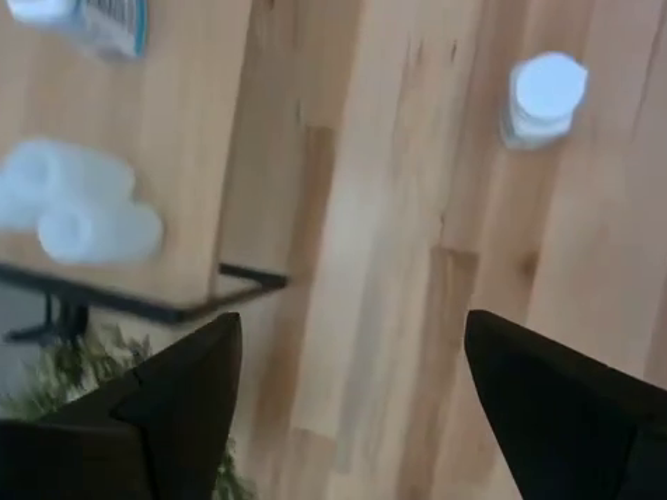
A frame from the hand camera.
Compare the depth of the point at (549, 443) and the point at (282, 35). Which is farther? Between the point at (282, 35) and the point at (549, 443), the one that lies farther from the camera is the point at (282, 35).
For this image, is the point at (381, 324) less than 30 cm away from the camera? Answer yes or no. No.
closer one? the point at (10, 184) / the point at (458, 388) From the camera's viewpoint, the closer of the point at (10, 184) and the point at (458, 388) is the point at (10, 184).
